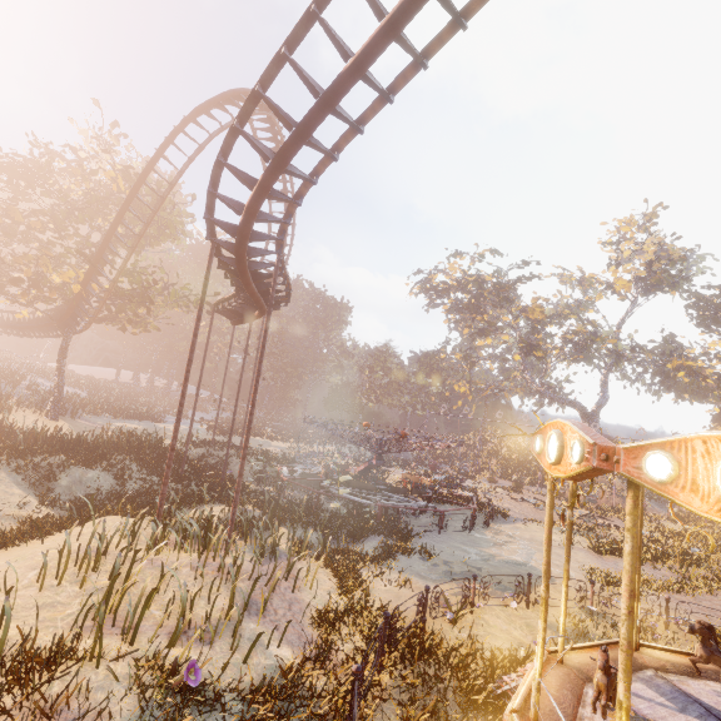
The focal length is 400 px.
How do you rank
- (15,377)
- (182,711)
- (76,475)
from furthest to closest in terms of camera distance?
(15,377) > (76,475) > (182,711)

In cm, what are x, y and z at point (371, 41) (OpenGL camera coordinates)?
(19, 584, -726)

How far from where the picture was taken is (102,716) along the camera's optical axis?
5099 millimetres

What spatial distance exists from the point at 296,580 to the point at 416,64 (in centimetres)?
1266

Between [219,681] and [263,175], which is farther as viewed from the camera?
[263,175]

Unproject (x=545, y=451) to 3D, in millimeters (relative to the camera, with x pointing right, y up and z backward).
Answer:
(2220, -1092, -4861)

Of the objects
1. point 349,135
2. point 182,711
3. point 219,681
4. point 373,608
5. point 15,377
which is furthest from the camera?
point 15,377

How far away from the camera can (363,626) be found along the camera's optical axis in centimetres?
935

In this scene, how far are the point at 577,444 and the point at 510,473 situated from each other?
146 feet

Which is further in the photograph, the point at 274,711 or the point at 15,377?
the point at 15,377

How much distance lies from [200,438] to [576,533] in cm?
2782

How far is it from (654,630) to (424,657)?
24.1 ft

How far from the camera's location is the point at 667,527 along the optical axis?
1069 inches

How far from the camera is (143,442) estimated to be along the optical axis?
23.2m

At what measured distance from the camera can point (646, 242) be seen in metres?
51.7

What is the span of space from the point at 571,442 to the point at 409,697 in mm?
6462

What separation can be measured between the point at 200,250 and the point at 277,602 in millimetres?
77644

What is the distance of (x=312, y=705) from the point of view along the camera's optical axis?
264 inches

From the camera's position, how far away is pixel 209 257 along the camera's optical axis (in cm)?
1268

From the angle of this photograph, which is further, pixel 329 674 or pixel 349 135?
pixel 349 135

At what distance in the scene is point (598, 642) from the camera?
7.40m

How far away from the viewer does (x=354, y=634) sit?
364 inches

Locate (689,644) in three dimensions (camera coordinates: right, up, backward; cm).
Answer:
(887, -765, -1101)
